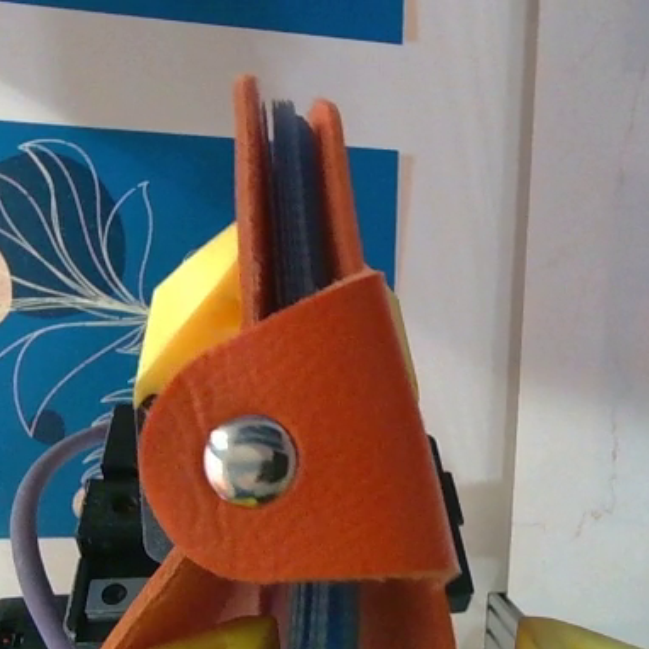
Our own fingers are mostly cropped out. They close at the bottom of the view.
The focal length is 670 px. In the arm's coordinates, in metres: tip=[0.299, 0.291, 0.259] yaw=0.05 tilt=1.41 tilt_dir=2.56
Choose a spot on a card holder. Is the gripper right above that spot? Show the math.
Card holder: pixel (306, 442)
Where the gripper would land: (397, 646)
Gap right in the image ≈ 0.023 m, after correcting for the viewing angle (in raw pixels, the point is left of the landing spot)
Gap up in the image ≈ 0.026 m
Image right, in the arm's axes = (cos(yaw), sin(yaw)) = (cos(0.05), sin(0.05)) = (0.999, 0.050)
Image up, in the arm's axes = (-sin(yaw), cos(yaw)) = (-0.050, 0.999)
Move = gap right × image right + gap up × image up = 0.023 × (0.999, 0.050) + 0.026 × (-0.050, 0.999) = (0.022, 0.027) m
Goal = tip + move = (0.299, 0.291) + (0.022, 0.027) = (0.321, 0.318) m
Length of the move = √(0.022² + 0.027²) = 0.035 m
Lined up (within 0.02 m)? 0.035 ≥ 0.02, so no
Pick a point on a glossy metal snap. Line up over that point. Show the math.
Glossy metal snap: pixel (250, 459)
Where the gripper would land: (397, 646)
Gap right in the image ≈ 0.023 m, after correcting for the viewing angle (in raw pixels, the point is left of the landing spot)
Gap up in the image ≈ 0.024 m
Image right, in the arm's axes = (cos(yaw), sin(yaw)) = (cos(0.05), sin(0.05)) = (0.999, 0.050)
Image up, in the arm's axes = (-sin(yaw), cos(yaw)) = (-0.050, 0.999)
Move = gap right × image right + gap up × image up = 0.023 × (0.999, 0.050) + 0.024 × (-0.050, 0.999) = (0.022, 0.025) m
Goal = tip + move = (0.299, 0.291) + (0.022, 0.025) = (0.321, 0.316) m
Length of the move = √(0.022² + 0.025²) = 0.033 m
Lined up to begin with (within 0.02 m)? 0.033 ≥ 0.02, so no
